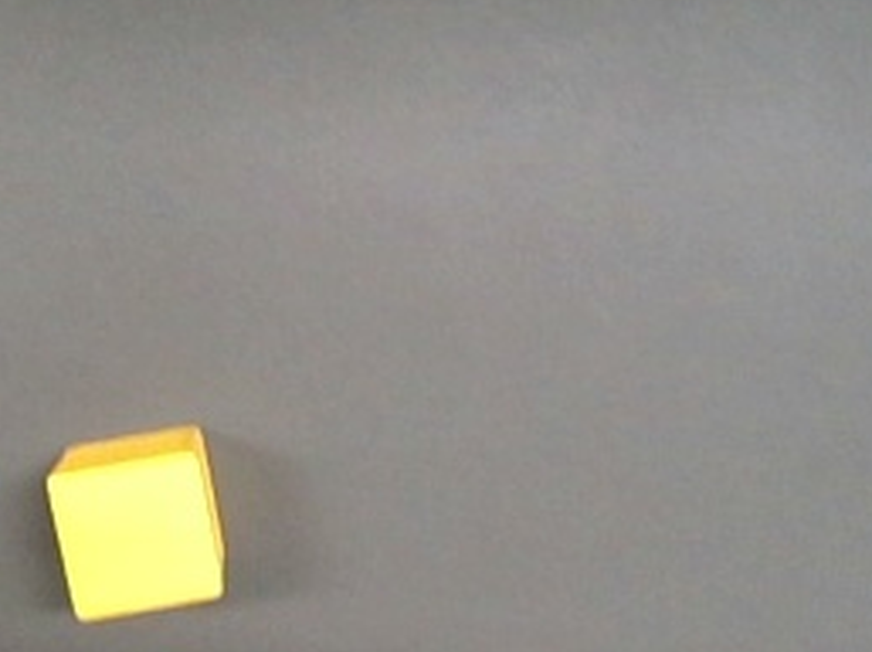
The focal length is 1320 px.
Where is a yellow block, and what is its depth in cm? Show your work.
Location: (137, 494)
Endpoints: (60, 538), (214, 510)
Span in the image = √((214 - 60)² + (538 - 510)²) = 157 px
Actual span ≈ 5.2 cm
Distance = focal length × actual span / span in the image = 1320 × 5.2 / 157 = 43.7 cm
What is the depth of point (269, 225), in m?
0.469
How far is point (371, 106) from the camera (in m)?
0.463
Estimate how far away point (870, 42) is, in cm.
46.4
